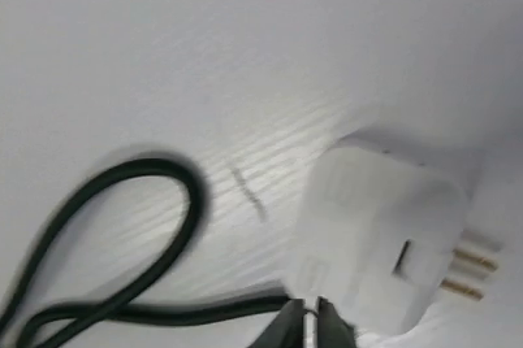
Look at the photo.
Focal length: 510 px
(1) Hey, how wide's the white plug adapter?
Solution: 5.6cm.
